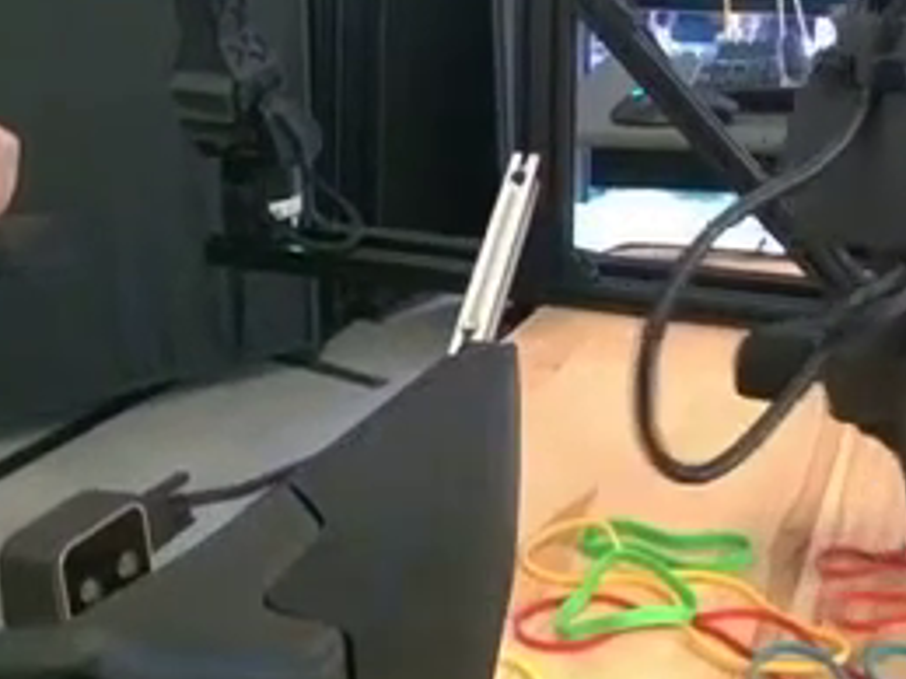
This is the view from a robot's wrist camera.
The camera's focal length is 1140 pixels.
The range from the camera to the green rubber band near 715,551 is 49cm.
